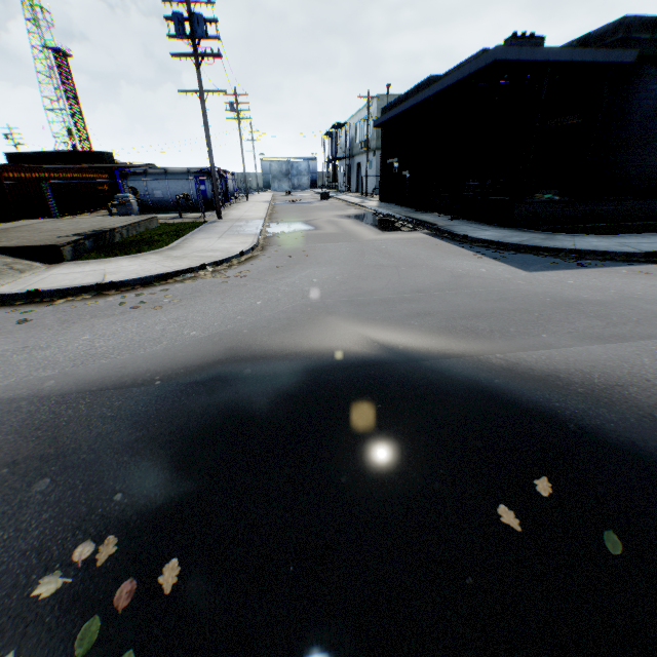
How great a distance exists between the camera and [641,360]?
13.8 ft

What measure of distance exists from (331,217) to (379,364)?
18.0 m

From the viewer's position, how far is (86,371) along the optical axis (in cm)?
427

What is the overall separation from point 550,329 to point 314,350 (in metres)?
3.70

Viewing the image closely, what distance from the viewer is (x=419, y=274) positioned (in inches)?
319

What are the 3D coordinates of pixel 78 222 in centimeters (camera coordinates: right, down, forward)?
(-1094, -465, 1438)

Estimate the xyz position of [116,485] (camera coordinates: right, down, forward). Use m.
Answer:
(-1.71, 1.26, 2.64)

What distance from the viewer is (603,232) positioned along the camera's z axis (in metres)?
12.0

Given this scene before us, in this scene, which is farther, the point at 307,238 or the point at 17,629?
the point at 307,238

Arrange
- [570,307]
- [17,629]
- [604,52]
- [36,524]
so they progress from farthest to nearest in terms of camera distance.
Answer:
[604,52] → [570,307] → [36,524] → [17,629]

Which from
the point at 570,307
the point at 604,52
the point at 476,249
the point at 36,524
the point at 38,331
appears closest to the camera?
the point at 36,524

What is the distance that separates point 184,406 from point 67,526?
138 cm

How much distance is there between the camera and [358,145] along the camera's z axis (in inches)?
1747

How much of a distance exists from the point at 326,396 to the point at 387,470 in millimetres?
1143

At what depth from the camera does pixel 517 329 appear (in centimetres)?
514

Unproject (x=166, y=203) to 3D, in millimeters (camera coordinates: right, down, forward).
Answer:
(-12320, -9504, 25031)

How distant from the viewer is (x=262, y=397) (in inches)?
144

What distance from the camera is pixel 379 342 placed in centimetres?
483

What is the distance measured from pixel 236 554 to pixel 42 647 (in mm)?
1014

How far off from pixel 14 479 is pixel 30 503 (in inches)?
15.1

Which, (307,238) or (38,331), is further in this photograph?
(307,238)

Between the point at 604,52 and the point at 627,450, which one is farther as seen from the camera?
the point at 604,52

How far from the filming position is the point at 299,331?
5.25 m
